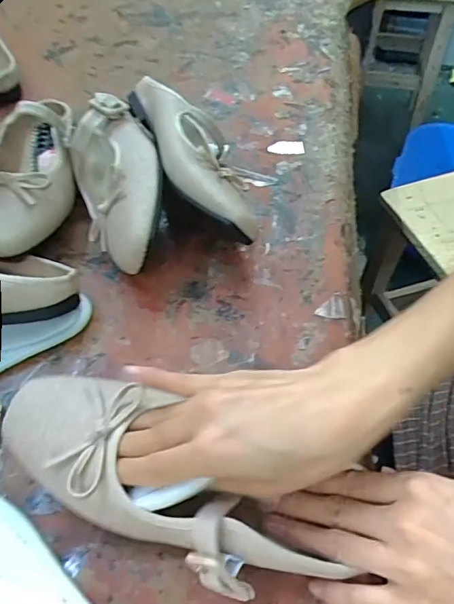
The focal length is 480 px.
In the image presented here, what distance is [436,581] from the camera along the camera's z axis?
232 millimetres

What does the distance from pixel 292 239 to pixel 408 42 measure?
1748mm

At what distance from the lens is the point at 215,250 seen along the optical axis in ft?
1.476

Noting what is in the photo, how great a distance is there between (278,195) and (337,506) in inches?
12.36

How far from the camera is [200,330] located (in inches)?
15.64

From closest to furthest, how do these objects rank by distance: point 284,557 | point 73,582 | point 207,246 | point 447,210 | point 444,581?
point 444,581, point 284,557, point 73,582, point 207,246, point 447,210

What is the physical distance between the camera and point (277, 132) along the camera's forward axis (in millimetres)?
564

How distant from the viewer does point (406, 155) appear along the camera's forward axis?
51.33 inches

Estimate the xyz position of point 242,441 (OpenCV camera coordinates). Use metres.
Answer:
(0.008, 0.071, 0.245)

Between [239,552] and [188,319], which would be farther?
[188,319]

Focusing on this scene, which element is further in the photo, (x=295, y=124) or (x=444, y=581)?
(x=295, y=124)

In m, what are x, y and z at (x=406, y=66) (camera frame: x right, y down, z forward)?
(0.726, -0.954, 1.939)

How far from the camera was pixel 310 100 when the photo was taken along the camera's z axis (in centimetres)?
59.2

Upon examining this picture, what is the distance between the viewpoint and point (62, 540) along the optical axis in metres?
0.303

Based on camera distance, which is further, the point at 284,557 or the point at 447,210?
the point at 447,210

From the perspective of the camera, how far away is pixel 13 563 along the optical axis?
29.0cm

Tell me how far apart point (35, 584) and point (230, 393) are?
0.166 meters

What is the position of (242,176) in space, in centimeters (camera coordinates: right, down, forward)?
(1.7, -13.5, 51.3)

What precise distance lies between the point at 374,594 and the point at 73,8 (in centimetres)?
87.2

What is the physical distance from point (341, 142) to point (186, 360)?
0.320m

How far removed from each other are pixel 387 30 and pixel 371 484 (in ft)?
6.118

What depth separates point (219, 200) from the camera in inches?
14.84

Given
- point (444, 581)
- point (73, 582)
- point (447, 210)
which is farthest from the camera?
point (447, 210)
